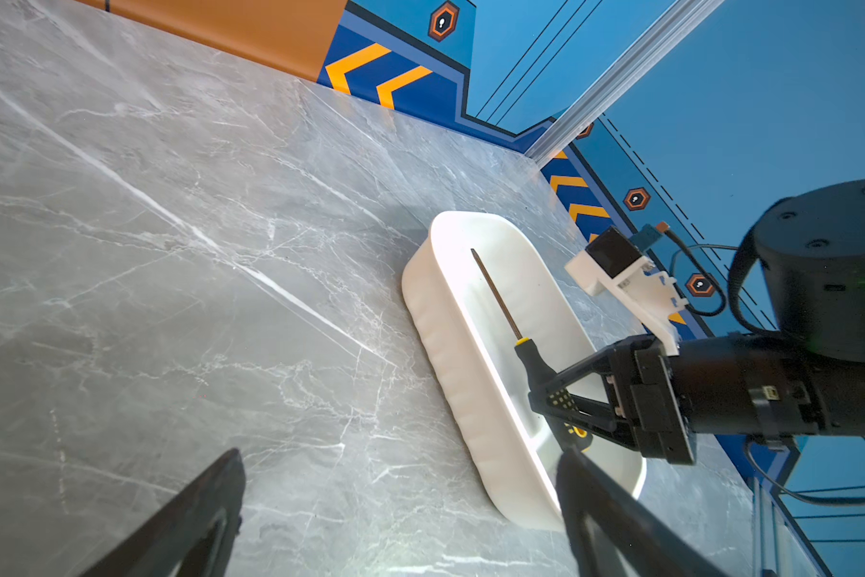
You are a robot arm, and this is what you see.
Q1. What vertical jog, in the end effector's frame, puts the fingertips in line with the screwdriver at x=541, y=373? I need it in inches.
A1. down: 4.2in

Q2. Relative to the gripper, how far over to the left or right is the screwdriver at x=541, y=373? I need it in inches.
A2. right: 4.8in

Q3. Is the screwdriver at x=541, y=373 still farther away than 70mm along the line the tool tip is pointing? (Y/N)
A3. Y

